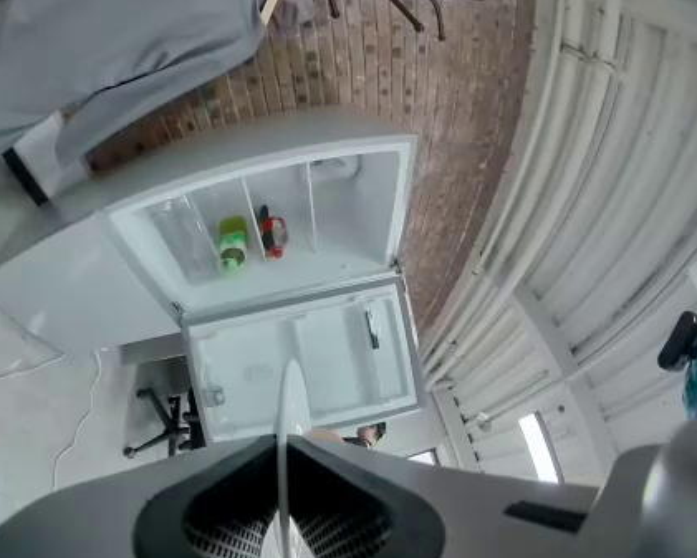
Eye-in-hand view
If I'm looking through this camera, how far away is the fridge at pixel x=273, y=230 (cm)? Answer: 88.1 cm
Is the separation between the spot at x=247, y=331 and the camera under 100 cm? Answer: yes
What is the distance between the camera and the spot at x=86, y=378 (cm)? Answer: 68.3 cm
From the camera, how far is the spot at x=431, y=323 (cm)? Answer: 272.9 cm
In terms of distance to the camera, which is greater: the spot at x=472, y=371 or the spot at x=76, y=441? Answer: the spot at x=472, y=371
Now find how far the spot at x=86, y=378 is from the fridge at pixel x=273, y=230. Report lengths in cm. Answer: 111.4 cm
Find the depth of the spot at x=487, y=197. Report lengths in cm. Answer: 163.6 cm
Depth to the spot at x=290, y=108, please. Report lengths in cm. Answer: 92.4 cm
